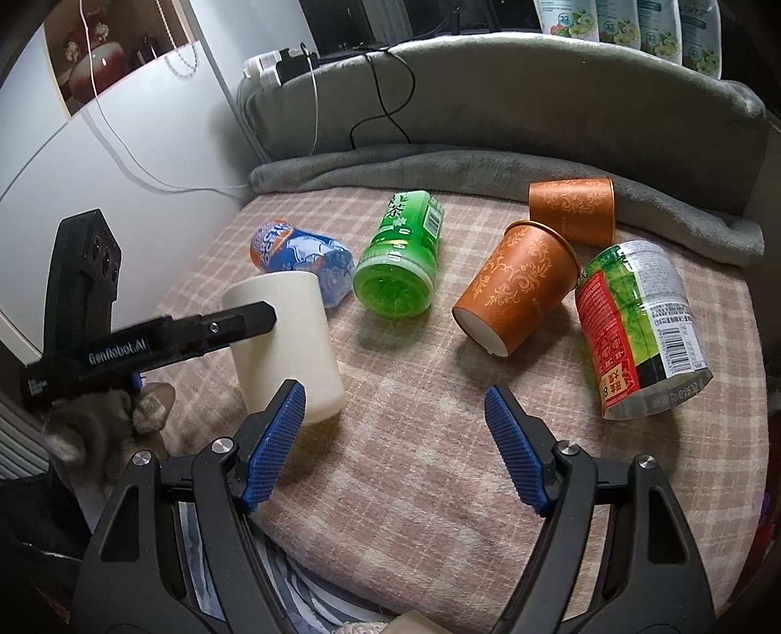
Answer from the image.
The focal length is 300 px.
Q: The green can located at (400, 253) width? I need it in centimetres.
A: 5.8 centimetres
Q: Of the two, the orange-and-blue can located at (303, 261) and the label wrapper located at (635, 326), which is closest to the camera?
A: the label wrapper
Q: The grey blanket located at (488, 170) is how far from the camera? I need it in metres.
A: 0.315 metres
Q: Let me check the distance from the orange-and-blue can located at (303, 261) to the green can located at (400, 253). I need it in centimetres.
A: 8.7 centimetres
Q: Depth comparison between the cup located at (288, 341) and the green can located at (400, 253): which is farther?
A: the green can
